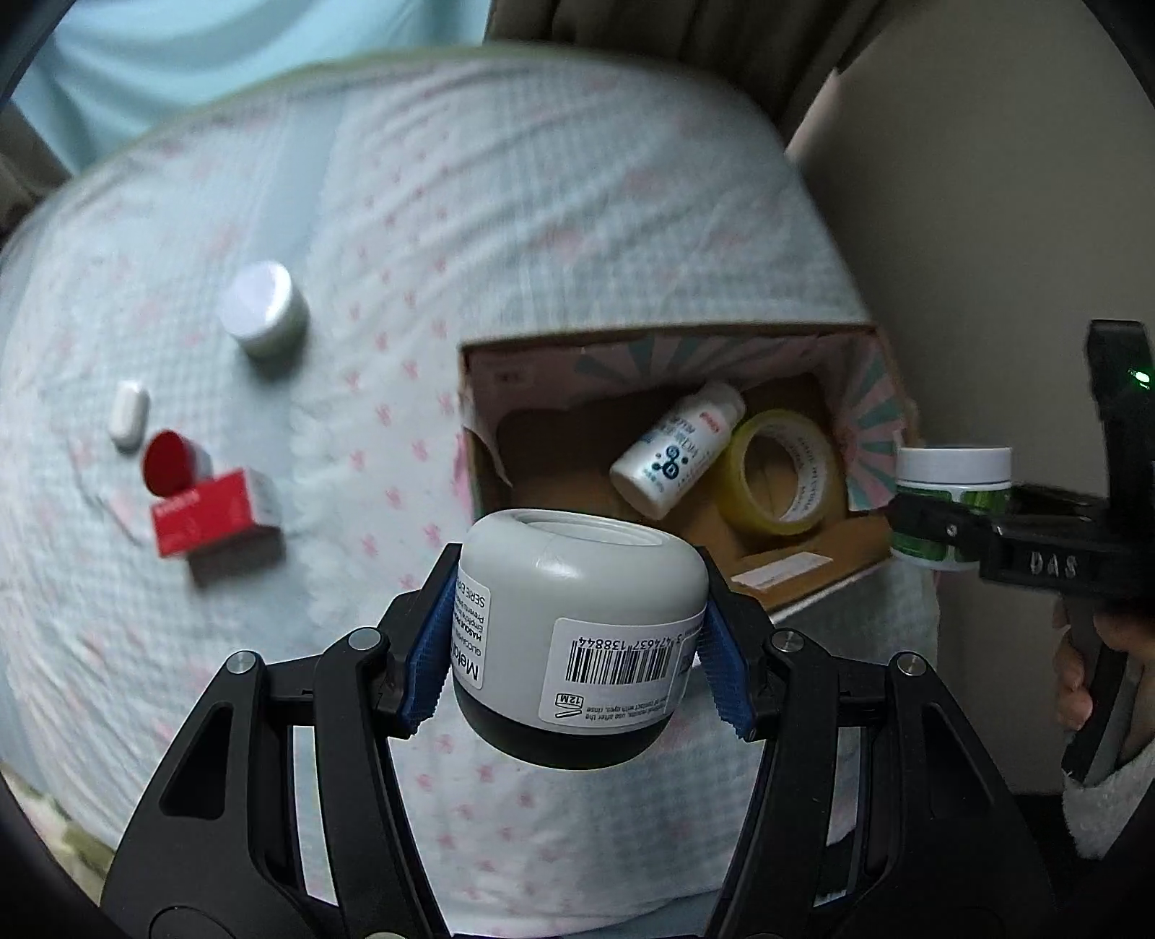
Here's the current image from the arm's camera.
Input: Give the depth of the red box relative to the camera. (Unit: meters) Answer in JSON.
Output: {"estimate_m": 0.229}
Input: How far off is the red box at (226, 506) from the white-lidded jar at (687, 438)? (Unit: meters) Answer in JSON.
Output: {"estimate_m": 0.319}
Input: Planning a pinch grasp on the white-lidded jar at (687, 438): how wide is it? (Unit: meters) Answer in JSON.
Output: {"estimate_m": 0.046}
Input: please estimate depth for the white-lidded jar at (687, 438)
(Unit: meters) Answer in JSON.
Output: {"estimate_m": 0.288}
